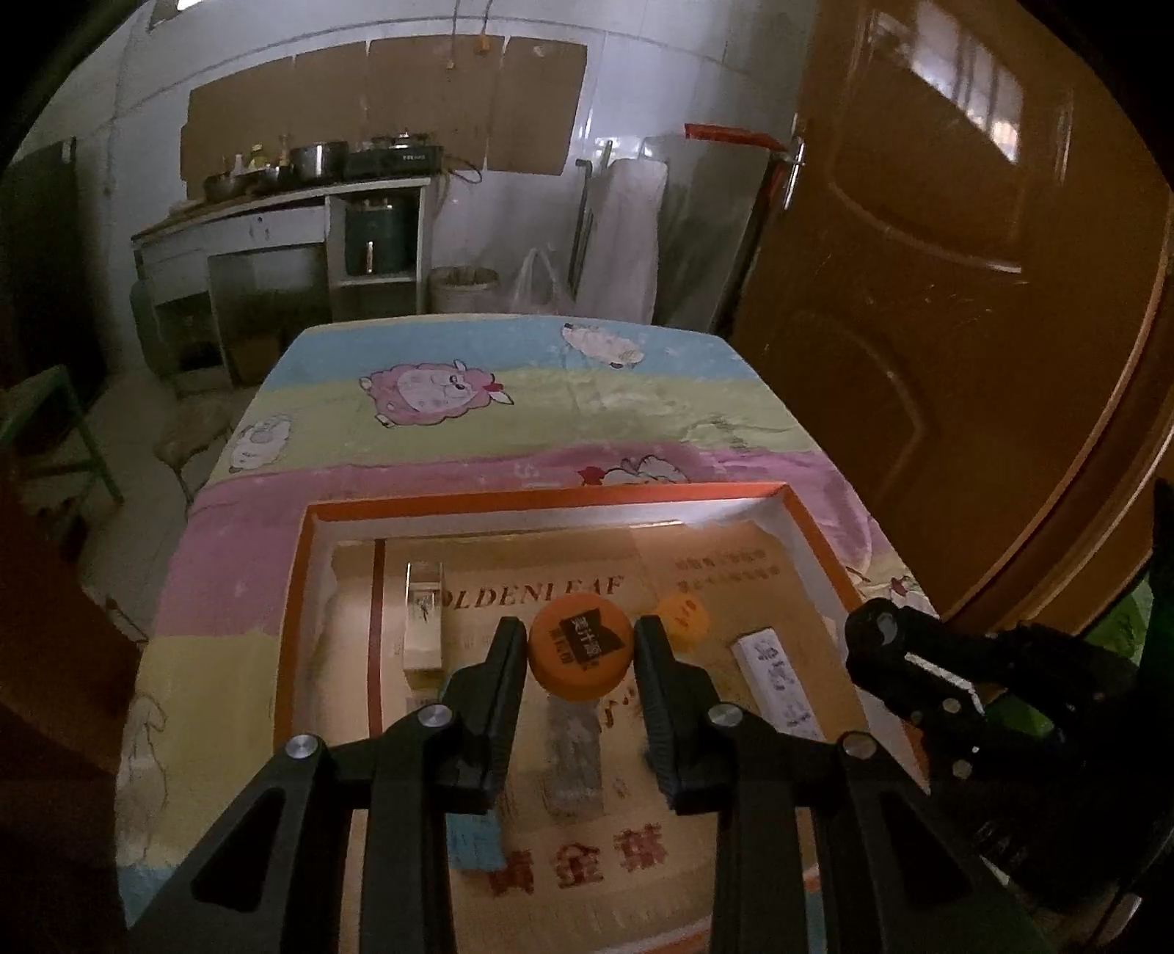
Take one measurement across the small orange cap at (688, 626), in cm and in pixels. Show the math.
True size ≈ 3.0 cm
Opposite edges: (672, 593), (697, 645)
Size in pixels = √((697 - 672)² + (645 - 593)²) = 58 px
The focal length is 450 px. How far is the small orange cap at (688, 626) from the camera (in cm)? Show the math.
Distance = focal length · true size / size in pixels = 450 · 3.0 / 58 = 23.3 cm
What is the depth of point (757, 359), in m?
0.951
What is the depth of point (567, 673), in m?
0.110
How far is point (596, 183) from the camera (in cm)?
119.3
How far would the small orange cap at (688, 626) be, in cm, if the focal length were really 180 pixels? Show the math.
Distance = focal length · true size / size in pixels = 180 · 3.0 / 58 = 9.3 cm
